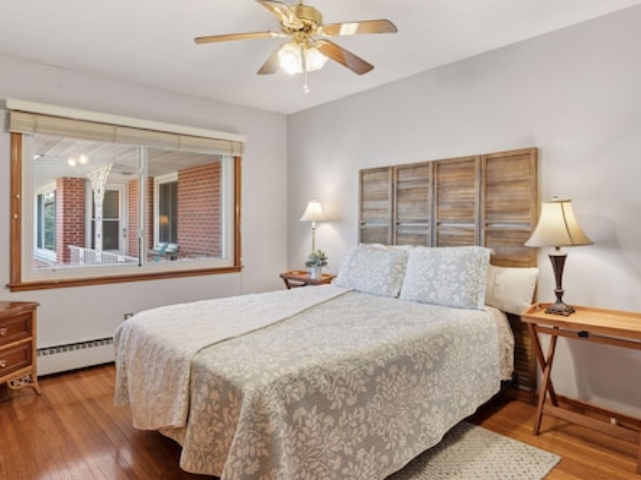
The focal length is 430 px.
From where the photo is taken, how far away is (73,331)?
12.2 feet

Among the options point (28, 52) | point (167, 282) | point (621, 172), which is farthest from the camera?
point (167, 282)

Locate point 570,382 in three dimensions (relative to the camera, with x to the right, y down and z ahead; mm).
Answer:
(1655, 940, 2834)

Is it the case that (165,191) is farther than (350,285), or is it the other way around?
(165,191)

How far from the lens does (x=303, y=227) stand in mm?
4919

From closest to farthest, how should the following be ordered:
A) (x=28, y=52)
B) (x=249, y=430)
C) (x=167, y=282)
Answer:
1. (x=249, y=430)
2. (x=28, y=52)
3. (x=167, y=282)

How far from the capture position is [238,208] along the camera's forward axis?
468 cm

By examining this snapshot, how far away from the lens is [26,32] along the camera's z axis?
2932 millimetres

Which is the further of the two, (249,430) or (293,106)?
(293,106)

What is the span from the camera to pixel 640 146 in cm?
250

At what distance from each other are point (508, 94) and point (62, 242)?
154 inches

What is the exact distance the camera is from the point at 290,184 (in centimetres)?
509

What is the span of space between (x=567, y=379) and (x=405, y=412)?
1469 mm

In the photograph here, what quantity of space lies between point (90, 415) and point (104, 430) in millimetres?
277

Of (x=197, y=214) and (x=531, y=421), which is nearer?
(x=531, y=421)

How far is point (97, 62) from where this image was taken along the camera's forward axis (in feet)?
11.3

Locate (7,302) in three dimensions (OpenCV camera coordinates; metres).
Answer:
(-2.26, 0.45, 3.20)

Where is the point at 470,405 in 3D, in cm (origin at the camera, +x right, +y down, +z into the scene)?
(87, 96, 251)

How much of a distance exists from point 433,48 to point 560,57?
0.85 metres

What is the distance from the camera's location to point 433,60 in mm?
3344

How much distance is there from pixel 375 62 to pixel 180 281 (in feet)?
8.95

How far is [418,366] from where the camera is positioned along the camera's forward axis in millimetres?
2163

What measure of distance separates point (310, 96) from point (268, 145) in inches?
33.9
